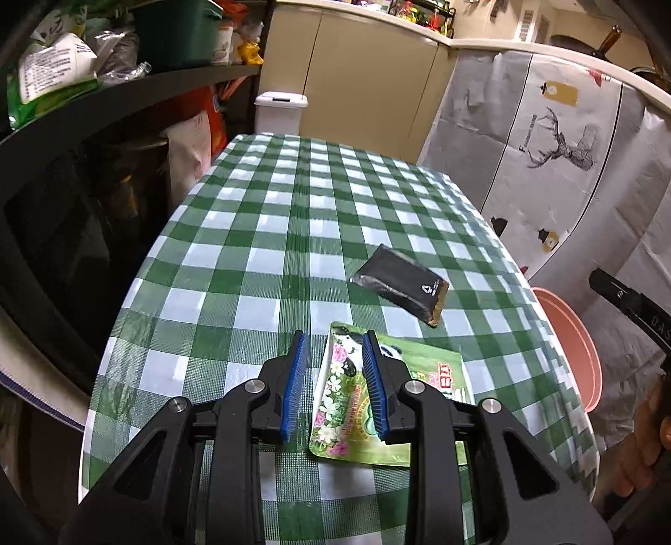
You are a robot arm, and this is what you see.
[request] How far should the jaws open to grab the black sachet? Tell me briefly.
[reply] The width of the black sachet is 8.7 centimetres.
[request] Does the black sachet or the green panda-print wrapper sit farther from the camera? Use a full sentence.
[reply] Of the black sachet and the green panda-print wrapper, the camera is farther from the black sachet.
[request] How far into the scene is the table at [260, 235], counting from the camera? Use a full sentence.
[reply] From where the picture was taken, the table is about 24.9 centimetres away.
